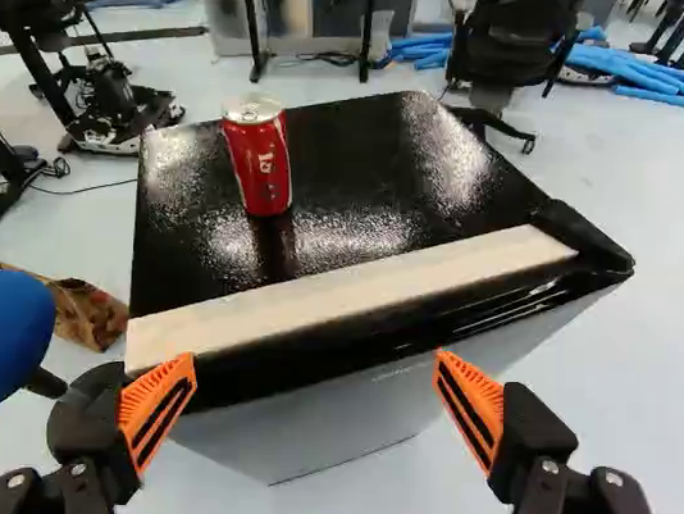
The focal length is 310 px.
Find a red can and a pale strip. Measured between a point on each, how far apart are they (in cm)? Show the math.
Red can: pixel (259, 159), depth: about 28.6 cm
Pale strip: pixel (350, 292), depth: about 27.8 cm
Difference across the image: about 15.0 cm
Depth difference = 28.6 - 27.8 = 0.8 cm
Total distance = sqrt(difference across the image^2 + depth difference^2) = sqrt(15.0^2 + 0.8^2) = 15.0 cm
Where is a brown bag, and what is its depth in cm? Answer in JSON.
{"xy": [81, 308], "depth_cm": 95.5}
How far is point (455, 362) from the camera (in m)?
0.159
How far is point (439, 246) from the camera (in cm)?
31.1
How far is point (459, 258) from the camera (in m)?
0.300
